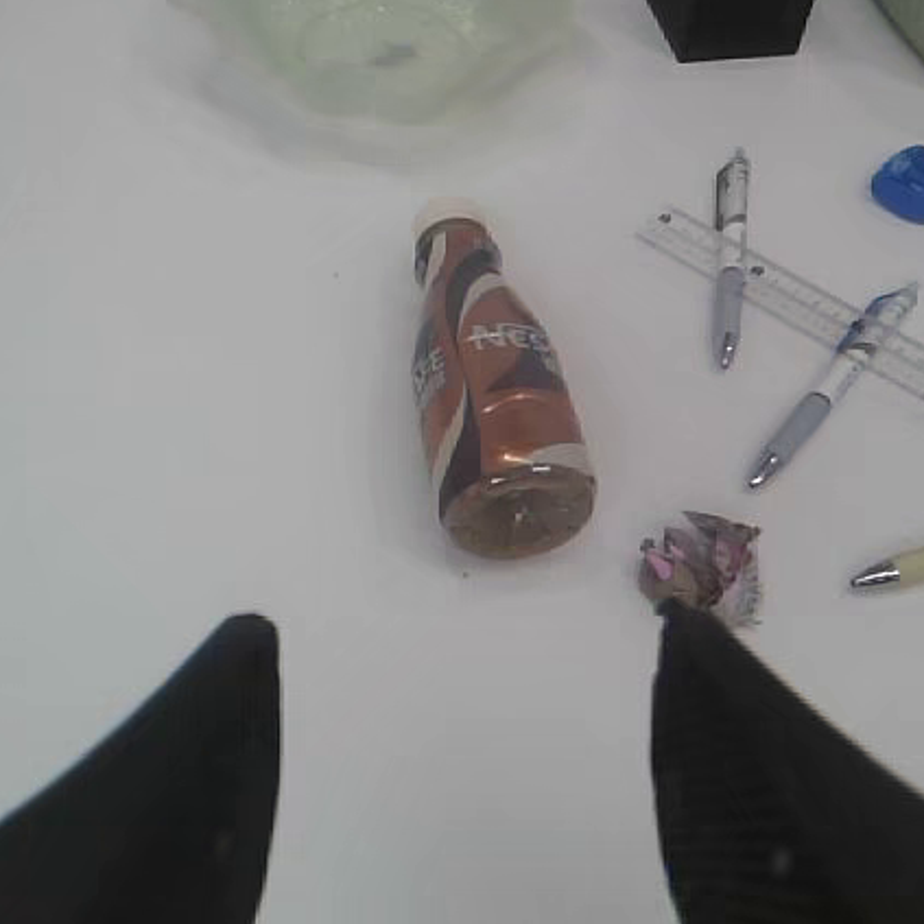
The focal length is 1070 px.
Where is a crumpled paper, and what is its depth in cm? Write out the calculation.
Location: (702, 564)
Opposite edges: (642, 549), (758, 580)
Size in pixels = sqrt((758 - 642)**2 + (580 - 549)**2) = 120 px
Actual size ~ 4.2 cm
Depth = focal length * actual size / size in pixels = 1070 * 4.2 / 120 = 37.5 cm
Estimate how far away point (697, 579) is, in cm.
37.9
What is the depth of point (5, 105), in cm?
55.1
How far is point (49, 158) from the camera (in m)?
0.528
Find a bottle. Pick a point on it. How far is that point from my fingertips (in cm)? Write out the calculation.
Where the fingertips would meet: at (467, 688), depth ~ 12.0 cm
Bottle: at (490, 389), depth ~ 37.7 cm
Forward = object depth - fingertip depth = 37.7 - 12.0 = 25.7 cm
Right of the fingertips ~ 1.3 cm
Down from the fingertips ~ -3.7 cm
Total distance = sqrt(forward**2 + right**2 + down**2) = sqrt(25.7**2 + 1.3**2 + (-3.7)**2) = 26.0 cm
